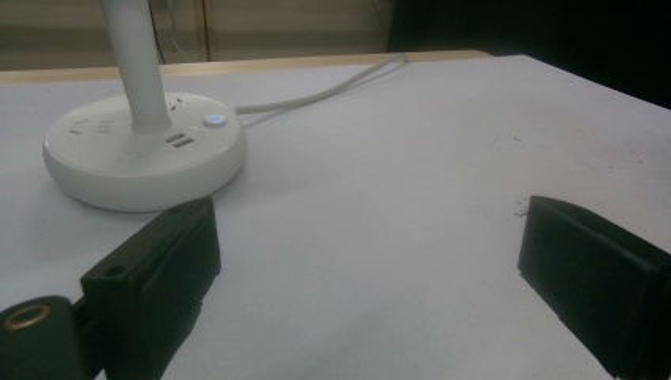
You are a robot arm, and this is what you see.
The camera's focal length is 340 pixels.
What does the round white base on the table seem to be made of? Hard plastic
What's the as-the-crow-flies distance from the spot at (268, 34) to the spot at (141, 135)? 1417 millimeters.
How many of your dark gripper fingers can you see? You can see two gripper fingers.
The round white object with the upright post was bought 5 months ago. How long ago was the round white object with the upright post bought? 5 months ago
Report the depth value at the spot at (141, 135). 214 millimeters.
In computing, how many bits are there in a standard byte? Eight bits
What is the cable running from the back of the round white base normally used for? Carrying electrical power
